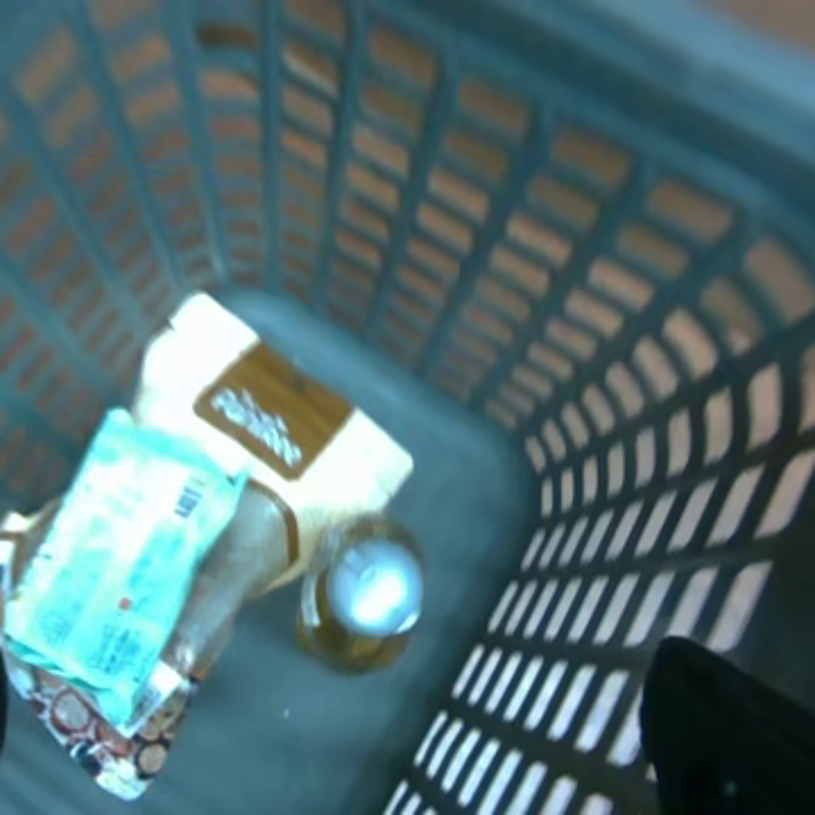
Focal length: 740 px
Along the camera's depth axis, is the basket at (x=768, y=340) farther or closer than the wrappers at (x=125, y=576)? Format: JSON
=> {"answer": "closer"}
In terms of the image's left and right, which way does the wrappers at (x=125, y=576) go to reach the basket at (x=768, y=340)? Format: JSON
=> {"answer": "right"}
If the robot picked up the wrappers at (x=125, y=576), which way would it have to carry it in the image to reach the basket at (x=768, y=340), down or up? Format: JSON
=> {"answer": "up"}
